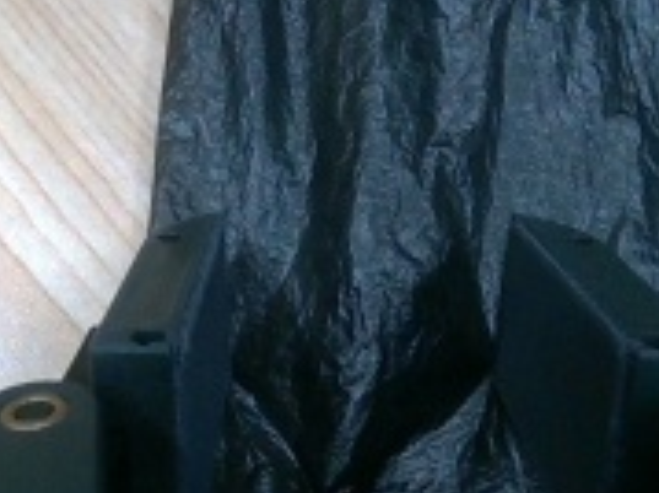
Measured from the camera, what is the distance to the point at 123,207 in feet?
0.379

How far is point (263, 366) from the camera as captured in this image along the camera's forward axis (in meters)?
0.108

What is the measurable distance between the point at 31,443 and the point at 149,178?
0.200 ft

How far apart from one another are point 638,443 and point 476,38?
0.077 m

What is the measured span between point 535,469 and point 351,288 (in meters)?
0.038

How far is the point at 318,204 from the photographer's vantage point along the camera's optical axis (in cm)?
11.6

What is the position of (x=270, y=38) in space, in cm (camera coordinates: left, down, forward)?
(0.9, -3.2, 12.4)

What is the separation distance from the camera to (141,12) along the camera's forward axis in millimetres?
127

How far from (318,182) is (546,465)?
0.053 m

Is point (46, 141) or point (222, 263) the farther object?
point (46, 141)

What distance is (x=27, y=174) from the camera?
115 millimetres

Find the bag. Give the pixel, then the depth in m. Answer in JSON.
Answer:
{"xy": [535, 42], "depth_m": 0.130}

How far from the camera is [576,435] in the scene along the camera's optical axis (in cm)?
7.7

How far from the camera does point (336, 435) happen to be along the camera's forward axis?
0.349ft

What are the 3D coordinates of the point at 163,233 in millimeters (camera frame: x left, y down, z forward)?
(19, -1, 90)

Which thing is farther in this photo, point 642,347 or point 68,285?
point 68,285

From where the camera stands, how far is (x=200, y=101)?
119mm

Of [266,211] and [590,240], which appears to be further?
[266,211]
